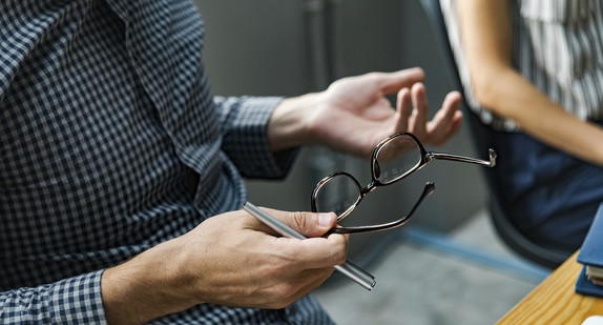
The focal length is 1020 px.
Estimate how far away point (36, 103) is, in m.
0.957
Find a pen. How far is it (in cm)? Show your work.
Position in the image: (293, 234)
Edge pixels: (243, 204), (374, 285)
Size in pixels = sqrt((374 - 243)**2 + (285 - 204)**2) = 154 px
Physical size ~ 12.5 cm
Distance = focal length * physical size / size in pixels = 1020 * 12.5 / 154 = 82.8 cm
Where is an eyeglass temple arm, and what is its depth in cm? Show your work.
Position in the image: (390, 224)
Edge pixels: (327, 234), (435, 189)
Size in pixels = sqrt((435 - 327)**2 + (234 - 189)**2) = 117 px
Physical size ~ 10.6 cm
Distance = focal length * physical size / size in pixels = 1020 * 10.6 / 117 = 92.4 cm
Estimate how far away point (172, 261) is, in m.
0.895
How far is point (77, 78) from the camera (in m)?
0.989
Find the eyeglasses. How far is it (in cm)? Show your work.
Position in the image: (382, 175)
Edge pixels: (313, 208), (492, 149)
Size in pixels = sqrt((492 - 313)**2 + (208 - 149)**2) = 188 px
Physical size ~ 18.0 cm
Distance = focal length * physical size / size in pixels = 1020 * 18.0 / 188 = 97.7 cm
